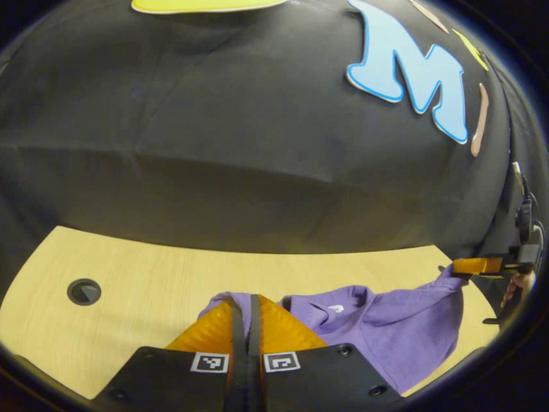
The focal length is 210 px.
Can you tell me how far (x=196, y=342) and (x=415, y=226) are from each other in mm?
619

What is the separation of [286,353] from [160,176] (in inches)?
12.61

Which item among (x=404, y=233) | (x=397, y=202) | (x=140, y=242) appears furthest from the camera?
(x=404, y=233)

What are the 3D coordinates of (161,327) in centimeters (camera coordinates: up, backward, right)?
(-18.9, -20.2, -14.4)

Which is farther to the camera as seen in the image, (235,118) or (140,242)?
(140,242)

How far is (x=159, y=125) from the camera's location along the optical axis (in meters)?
0.256

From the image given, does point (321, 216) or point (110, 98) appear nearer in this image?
point (110, 98)

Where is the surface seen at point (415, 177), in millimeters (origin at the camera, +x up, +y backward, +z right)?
(70, -395, 331)

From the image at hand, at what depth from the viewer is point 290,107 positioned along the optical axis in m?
0.283

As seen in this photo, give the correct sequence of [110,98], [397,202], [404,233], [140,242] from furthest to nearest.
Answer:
[404,233] > [397,202] > [140,242] > [110,98]

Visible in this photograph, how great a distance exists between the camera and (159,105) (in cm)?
24.2

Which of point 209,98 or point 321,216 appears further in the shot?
point 321,216

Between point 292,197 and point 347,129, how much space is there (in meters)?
0.164

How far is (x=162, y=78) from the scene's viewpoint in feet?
0.734

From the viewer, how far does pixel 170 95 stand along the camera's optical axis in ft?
0.785

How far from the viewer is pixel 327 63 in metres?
0.257

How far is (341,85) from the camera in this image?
0.277m

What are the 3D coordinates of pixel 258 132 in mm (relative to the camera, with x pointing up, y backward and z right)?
(126, -292, -22)

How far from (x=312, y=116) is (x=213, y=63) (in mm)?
180

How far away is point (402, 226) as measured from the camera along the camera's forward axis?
0.478m

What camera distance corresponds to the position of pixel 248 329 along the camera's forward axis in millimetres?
97

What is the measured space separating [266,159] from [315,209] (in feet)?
0.463

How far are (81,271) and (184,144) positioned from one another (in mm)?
306
